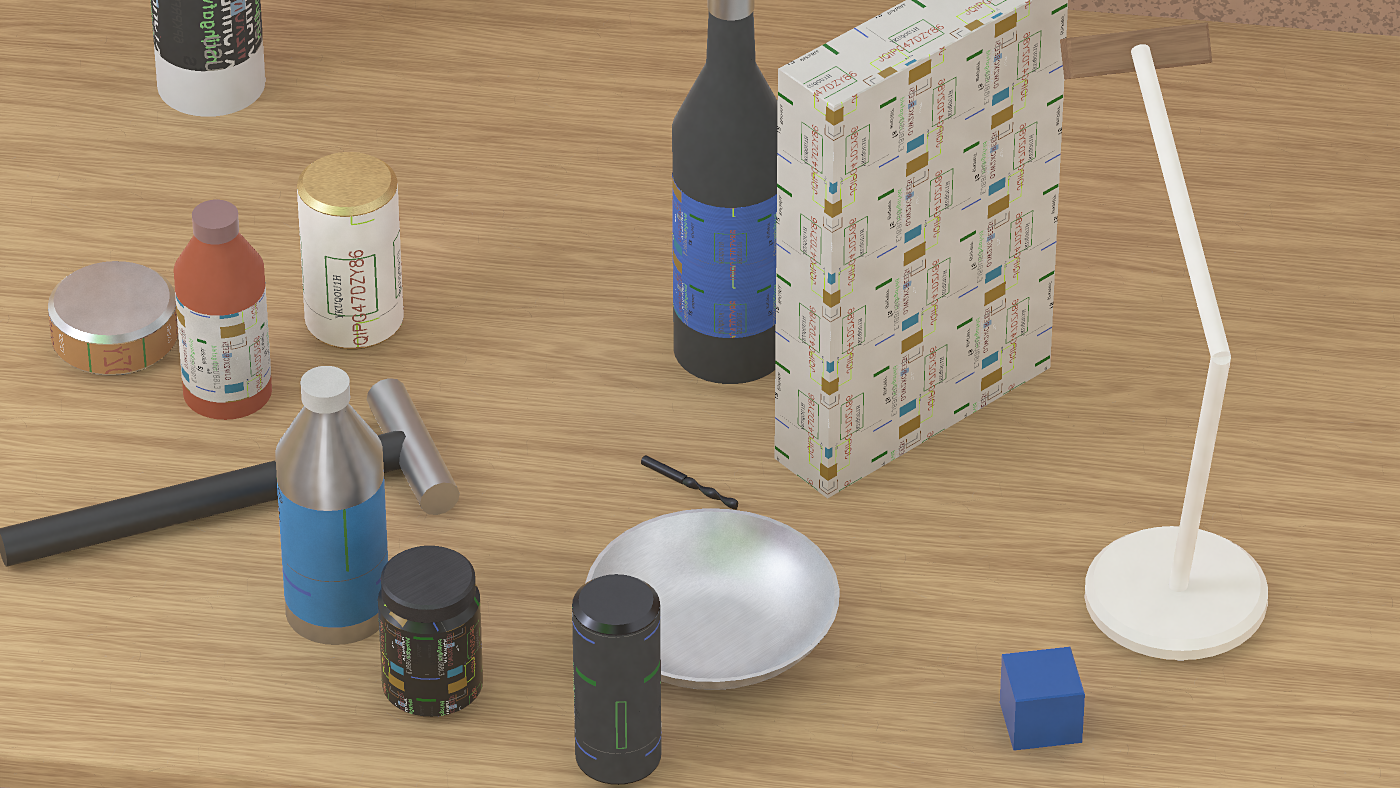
distance camera to the bottle at (x=726, y=208)	3.8 m
distance camera to the can at (x=350, y=250)	3.9 m
distance camera to pixel (x=781, y=320)	3.8 m
